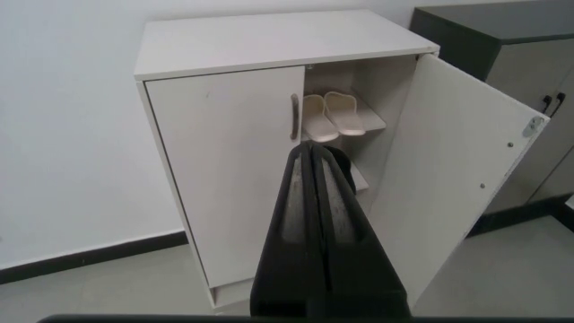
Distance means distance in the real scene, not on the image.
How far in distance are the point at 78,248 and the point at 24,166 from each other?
1.120ft

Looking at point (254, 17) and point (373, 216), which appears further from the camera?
point (373, 216)

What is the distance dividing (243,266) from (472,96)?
61.5 centimetres

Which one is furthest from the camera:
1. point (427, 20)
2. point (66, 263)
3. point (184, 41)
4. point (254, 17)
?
point (66, 263)

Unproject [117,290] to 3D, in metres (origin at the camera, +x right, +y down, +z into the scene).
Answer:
(-0.520, 0.385, 0.904)

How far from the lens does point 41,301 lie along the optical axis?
34.43 inches

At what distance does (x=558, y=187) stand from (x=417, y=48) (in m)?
1.088

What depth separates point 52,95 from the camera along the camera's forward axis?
60.7cm

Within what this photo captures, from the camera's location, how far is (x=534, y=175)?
994 millimetres

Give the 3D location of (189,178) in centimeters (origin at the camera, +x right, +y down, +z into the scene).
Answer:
(-16.2, 2.3, 49.5)

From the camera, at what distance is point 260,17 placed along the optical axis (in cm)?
56.2

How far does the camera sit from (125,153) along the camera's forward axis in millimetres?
740

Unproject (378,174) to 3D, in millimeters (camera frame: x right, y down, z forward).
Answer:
(235, 23, 750)

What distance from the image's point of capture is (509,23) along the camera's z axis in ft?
2.025

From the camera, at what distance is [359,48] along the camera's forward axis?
0.451 meters

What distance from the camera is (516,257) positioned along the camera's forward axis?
109.6 cm

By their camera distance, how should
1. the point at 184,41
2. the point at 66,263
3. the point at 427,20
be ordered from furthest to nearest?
the point at 66,263, the point at 427,20, the point at 184,41

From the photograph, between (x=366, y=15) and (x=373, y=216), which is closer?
(x=366, y=15)

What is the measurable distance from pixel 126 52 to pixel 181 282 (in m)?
0.685

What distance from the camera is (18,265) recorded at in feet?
2.896

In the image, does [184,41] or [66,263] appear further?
[66,263]

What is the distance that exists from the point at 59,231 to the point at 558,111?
4.650ft

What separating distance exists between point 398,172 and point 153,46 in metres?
0.549
